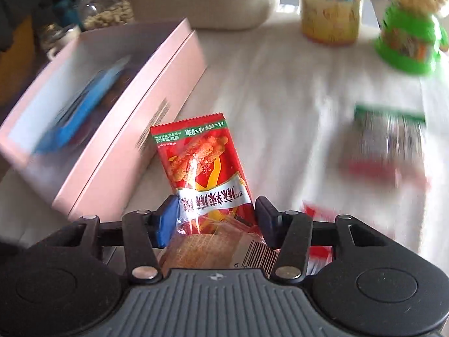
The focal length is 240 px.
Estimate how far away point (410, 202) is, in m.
0.139
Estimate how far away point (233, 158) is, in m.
0.148
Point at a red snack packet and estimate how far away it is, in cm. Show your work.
Location: (196, 150)
Endpoints: (171, 185), (240, 166)
Size in the image = √((240 − 171)² + (185 − 166)²) = 72 px
Actual size ≈ 4.3 cm
Depth = focal length × actual size ÷ size in the image = 240 × 4.3 ÷ 72 = 14.3 cm
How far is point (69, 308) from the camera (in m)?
0.036
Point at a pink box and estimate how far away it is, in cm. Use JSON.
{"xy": [91, 178], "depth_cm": 15.7}
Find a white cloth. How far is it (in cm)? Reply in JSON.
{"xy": [286, 93], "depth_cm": 22.6}
